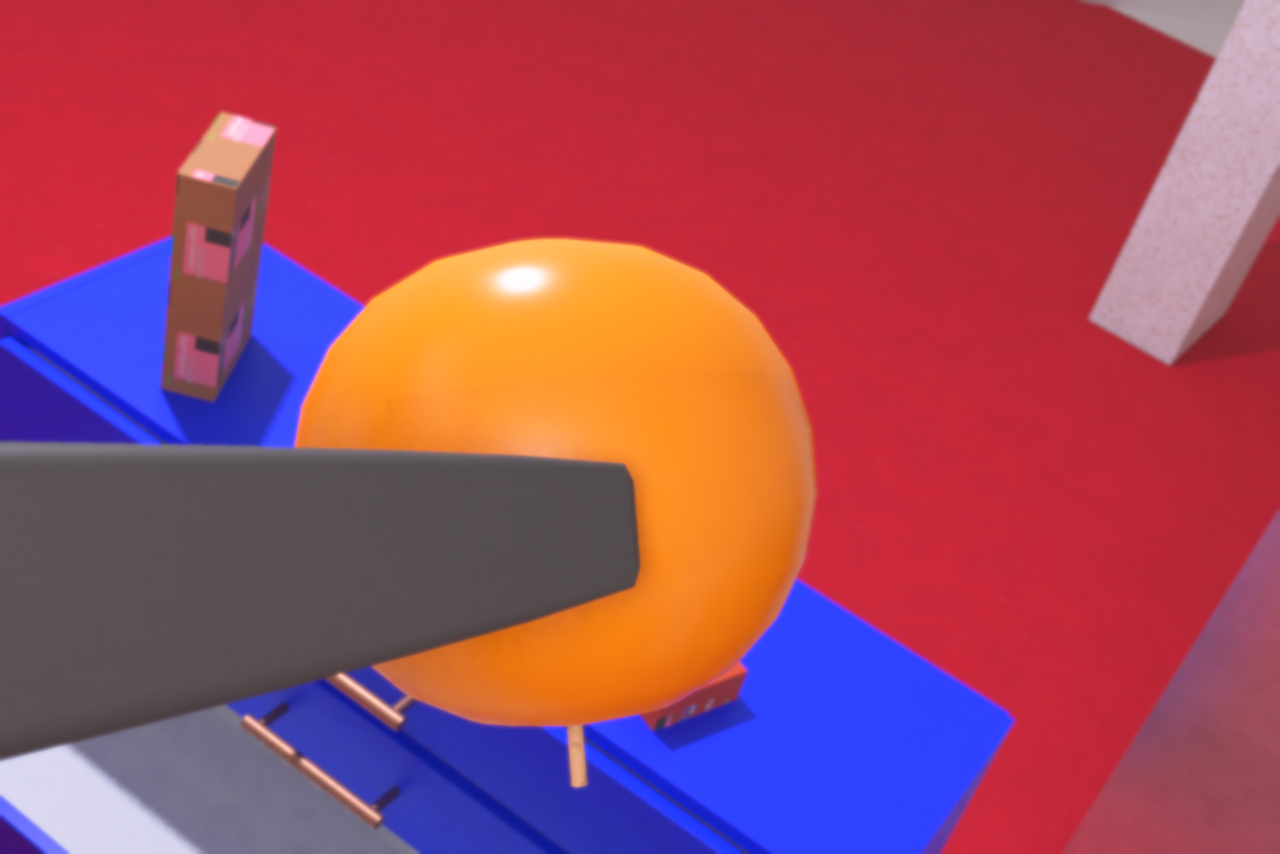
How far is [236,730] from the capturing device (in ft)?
4.404

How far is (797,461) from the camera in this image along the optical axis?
0.770 ft

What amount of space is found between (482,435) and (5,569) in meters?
0.069

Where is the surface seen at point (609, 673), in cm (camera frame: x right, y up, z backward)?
(-0.4, -3.4, -22.3)

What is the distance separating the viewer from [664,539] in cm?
21.6

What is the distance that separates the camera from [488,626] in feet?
0.630

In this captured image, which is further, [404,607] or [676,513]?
[676,513]

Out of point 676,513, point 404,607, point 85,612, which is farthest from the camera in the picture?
point 676,513

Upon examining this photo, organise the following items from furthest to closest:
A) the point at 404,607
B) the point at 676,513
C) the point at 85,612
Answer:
the point at 676,513 → the point at 404,607 → the point at 85,612

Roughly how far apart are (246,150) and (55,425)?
0.264 meters

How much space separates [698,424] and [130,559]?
8.1 cm

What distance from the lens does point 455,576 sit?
0.189m

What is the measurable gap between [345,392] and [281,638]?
0.058 meters

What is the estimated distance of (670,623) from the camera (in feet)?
0.724

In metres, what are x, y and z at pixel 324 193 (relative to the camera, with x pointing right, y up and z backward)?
(-0.474, 0.351, -2.444)

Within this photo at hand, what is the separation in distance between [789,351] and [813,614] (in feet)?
4.189

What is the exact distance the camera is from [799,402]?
0.798 feet

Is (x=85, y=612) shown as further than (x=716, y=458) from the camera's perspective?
No

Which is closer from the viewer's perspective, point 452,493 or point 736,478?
point 452,493

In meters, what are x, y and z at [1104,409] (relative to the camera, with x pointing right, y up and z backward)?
(0.713, 0.027, -2.496)

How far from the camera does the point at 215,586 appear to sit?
0.172 metres

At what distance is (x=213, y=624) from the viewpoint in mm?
171
